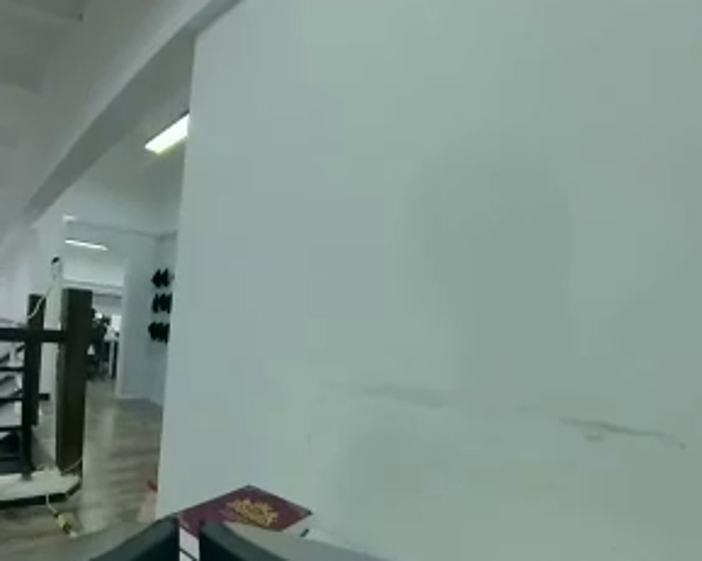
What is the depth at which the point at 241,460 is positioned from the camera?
720 mm

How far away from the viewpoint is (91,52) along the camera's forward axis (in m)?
1.66

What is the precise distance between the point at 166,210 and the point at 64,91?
201.8 centimetres

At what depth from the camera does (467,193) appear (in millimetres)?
582

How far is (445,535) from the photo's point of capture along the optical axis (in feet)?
1.60

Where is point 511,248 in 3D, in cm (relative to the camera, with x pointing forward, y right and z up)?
(53.8, 22.0, 4.6)

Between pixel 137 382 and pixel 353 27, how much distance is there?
414.5 centimetres

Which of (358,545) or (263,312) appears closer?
(358,545)

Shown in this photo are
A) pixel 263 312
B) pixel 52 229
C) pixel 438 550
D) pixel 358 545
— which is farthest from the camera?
pixel 52 229

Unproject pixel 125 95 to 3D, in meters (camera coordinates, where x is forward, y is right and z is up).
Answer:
(1.330, -0.885, 0.852)

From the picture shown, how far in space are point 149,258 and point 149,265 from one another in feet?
0.29

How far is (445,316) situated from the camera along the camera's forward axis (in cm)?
56.8

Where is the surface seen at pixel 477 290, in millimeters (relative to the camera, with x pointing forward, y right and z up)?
(552, 178, -11)

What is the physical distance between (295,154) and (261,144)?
0.397 ft

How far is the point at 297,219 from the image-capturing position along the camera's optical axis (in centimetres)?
75.1

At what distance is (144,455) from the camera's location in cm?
218.9

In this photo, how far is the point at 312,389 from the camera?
66.5 centimetres

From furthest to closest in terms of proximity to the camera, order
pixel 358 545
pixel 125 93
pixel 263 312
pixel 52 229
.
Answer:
pixel 52 229
pixel 125 93
pixel 263 312
pixel 358 545

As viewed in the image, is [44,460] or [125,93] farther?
[44,460]

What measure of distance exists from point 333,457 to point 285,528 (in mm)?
153

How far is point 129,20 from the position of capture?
4.409 ft

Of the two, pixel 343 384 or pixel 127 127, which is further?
pixel 127 127

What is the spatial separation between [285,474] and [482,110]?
71.1 centimetres
